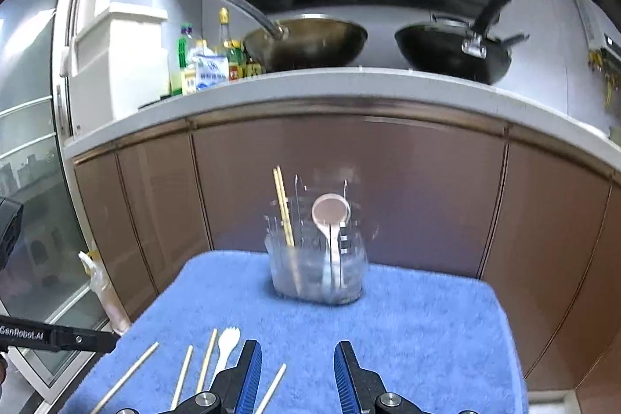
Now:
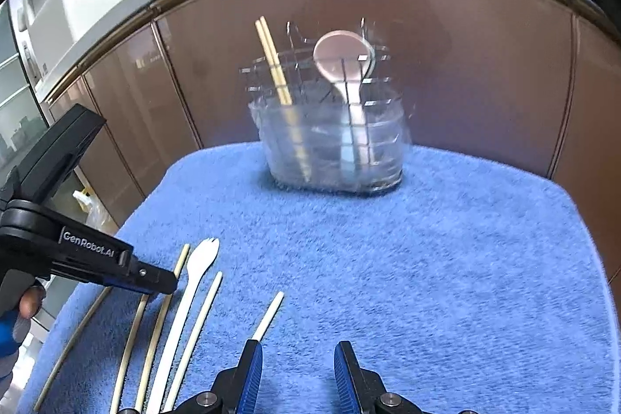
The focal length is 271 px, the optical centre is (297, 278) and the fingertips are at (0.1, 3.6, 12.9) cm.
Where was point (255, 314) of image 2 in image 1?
[269, 377]
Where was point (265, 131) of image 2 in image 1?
[273, 258]
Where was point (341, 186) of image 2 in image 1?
[320, 299]
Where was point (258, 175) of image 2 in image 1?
[263, 283]
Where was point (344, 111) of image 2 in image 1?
[327, 252]
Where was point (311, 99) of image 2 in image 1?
[306, 240]
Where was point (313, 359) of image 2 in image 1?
[306, 401]
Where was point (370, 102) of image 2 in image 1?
[344, 250]
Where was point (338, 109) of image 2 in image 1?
[323, 250]
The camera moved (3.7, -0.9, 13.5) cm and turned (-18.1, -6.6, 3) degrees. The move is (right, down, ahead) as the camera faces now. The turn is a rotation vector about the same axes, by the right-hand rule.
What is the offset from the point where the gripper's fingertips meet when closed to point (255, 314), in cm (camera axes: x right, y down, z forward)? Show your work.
In image 1: (269, 377)
Lens distortion: small
Corrected for the turn = (269, 377) rotated by (18.1, 6.6, -3) degrees = (304, 287)
Disparity in x = 304 - 255 = 49 px
Pixels from centre = 304 - 297 = 7 px
Depth = (focal length * move right - pixels from centre * move ahead) / disparity = (271 * 3.7 - 7 * 13.5) / 49 = (1002.7 - 94.5) / 49 = 908.2 / 49 = 18.5 cm
Right of the camera = (x - centre x) * depth / focal length = (255 - 297) * 18.5 / 271 = -2.9 cm
Down from the camera = (y - centre y) * depth / focal length = (314 - 278) * 18.5 / 271 = 2.5 cm
Offset = (right, down, depth) - fingertips = (-2.9, 2.5, 18.5) - (0.1, 3.6, 12.9) = (-3.0, -1.1, 5.6) cm
If I closed now, would that point be between the fingertips? no
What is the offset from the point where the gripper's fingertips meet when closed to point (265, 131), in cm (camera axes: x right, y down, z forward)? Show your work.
In image 1: (273, 258)
Lens distortion: too large to triangulate
Depth ≈ 23.8 cm
Right of the camera ≈ -3.2 cm
Down from the camera ≈ -14.4 cm
Offset = (right, down, depth) - fingertips = (-3.2, -14.4, 23.8) - (0.1, 3.6, 12.9) = (-3.3, -18.0, 10.9) cm
If I closed now, would that point be between the fingertips? no
